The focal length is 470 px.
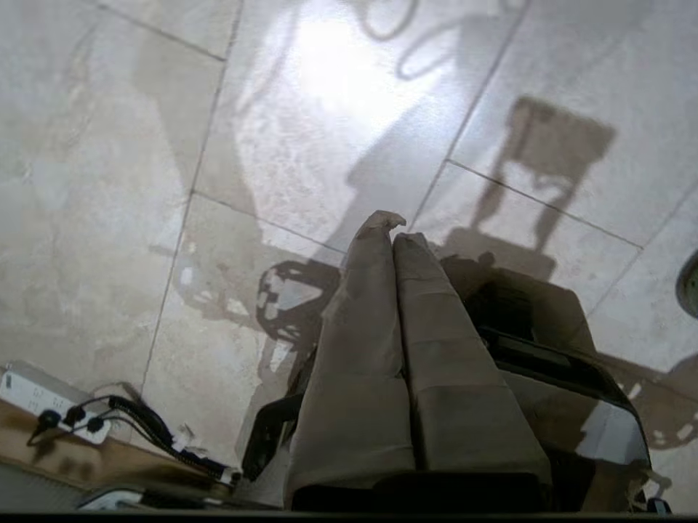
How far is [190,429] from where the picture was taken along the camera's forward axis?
1.005 meters

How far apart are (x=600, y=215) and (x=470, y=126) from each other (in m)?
0.260

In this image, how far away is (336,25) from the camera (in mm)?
688

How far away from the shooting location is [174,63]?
2.387ft

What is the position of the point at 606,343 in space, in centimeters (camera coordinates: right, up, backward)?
(46.2, -14.9, -85.2)

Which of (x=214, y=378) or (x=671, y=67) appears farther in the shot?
(x=214, y=378)

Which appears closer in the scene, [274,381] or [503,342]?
[503,342]

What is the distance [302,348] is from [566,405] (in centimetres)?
47.6

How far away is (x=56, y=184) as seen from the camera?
2.706 ft

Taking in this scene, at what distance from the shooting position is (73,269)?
886 mm

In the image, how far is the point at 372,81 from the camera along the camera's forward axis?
714mm

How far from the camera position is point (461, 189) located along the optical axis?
0.767 meters

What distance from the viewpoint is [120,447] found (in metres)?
1.047

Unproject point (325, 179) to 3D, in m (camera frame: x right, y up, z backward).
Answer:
(-0.041, 0.135, -0.778)

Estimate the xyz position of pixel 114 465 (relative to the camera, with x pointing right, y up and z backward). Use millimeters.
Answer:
(-511, -444, -1014)

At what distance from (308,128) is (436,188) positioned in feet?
0.740

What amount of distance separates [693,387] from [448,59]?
2.451 ft

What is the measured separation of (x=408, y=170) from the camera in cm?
76.1

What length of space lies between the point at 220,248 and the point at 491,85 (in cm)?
51.9

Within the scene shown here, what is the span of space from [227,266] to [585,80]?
64.7cm
